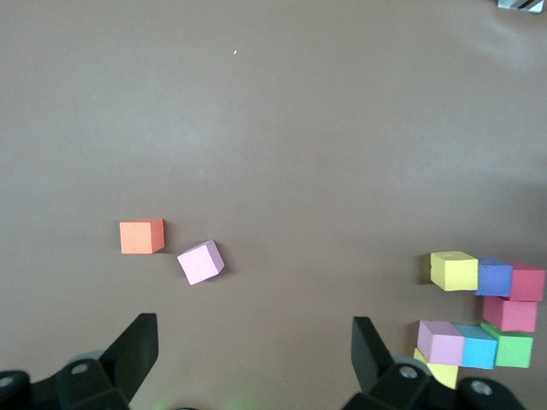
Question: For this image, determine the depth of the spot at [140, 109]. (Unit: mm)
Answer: 655 millimeters

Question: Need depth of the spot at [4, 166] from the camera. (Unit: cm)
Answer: 67.6 centimeters

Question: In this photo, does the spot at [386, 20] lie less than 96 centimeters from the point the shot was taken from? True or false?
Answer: true

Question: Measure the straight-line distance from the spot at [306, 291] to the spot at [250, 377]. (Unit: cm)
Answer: 22.3 centimeters

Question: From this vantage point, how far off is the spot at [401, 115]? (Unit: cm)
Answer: 64.1 centimeters

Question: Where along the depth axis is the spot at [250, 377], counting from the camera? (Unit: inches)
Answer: 27.7 inches

